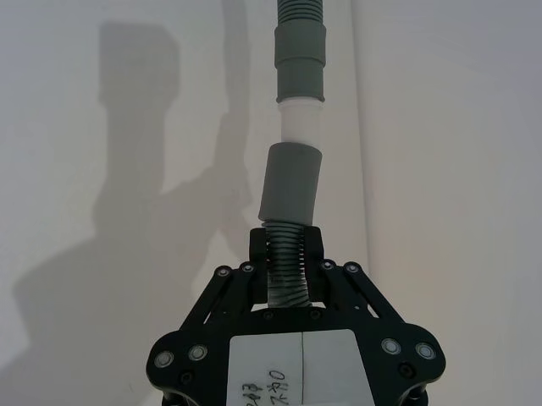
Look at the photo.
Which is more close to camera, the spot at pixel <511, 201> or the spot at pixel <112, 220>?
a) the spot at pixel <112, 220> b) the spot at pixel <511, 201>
a)
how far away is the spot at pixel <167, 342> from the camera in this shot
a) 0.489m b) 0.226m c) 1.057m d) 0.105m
d)
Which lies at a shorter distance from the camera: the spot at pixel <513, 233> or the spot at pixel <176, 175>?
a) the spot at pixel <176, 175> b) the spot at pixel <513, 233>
a)
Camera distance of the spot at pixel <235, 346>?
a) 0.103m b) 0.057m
a)
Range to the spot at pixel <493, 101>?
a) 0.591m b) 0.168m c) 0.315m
c)
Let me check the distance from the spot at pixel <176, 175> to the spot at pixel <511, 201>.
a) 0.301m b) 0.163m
a)
